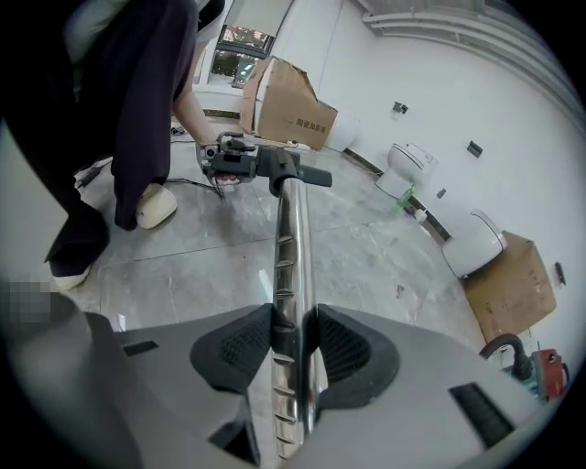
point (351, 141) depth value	190.0 cm
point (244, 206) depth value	39.2 cm
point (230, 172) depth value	25.4 cm
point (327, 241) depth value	40.9 cm
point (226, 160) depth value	24.3 cm
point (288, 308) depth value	9.9 cm
